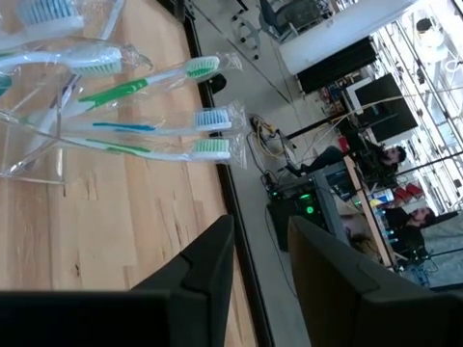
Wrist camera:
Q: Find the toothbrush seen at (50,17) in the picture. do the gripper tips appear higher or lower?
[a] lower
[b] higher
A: [a] lower
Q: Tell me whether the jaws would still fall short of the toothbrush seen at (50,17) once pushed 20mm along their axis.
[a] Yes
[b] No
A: [a] Yes
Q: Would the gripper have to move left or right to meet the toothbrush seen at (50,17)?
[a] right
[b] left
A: [b] left
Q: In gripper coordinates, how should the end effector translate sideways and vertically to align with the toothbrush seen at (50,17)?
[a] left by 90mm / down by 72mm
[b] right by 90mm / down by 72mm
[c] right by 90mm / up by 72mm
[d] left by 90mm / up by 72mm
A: [d] left by 90mm / up by 72mm
